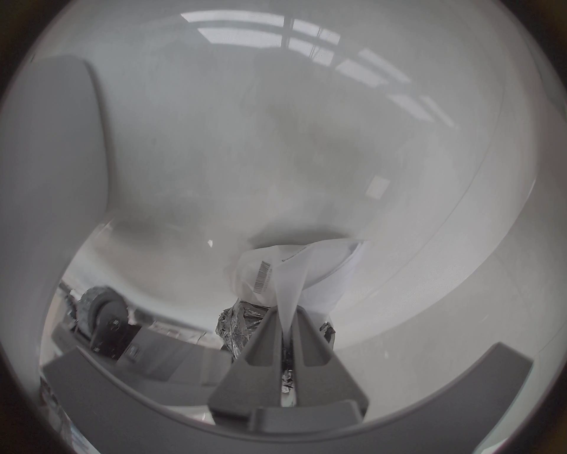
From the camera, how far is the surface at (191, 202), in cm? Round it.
11
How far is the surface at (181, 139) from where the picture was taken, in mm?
80
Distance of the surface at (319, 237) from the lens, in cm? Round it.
13
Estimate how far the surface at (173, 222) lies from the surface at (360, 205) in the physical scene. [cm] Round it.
16
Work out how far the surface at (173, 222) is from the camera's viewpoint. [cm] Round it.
12
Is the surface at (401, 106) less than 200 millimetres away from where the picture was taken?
yes
